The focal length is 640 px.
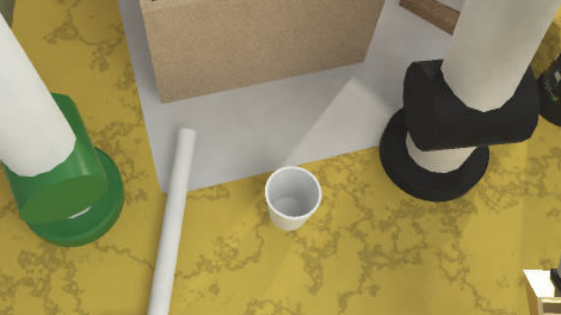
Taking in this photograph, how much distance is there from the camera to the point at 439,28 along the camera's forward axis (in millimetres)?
972

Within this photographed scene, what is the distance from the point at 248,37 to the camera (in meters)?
0.798

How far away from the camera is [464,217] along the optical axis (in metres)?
0.860

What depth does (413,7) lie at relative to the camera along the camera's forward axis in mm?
971

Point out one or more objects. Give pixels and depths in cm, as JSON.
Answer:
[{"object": "cup", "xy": [291, 197], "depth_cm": 84.8}, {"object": "hammer", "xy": [165, 267], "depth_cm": 77.7}]

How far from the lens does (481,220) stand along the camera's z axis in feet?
2.824

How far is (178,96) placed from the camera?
88.5 centimetres

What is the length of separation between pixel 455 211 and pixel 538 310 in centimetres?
35.2

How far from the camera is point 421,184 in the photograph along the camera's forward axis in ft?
2.741

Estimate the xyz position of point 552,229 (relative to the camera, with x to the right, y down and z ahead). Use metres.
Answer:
(0.336, 0.088, 0.863)

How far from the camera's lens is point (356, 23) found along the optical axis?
0.839 m

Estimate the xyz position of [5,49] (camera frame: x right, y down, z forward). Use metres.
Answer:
(-0.216, -0.085, 0.474)
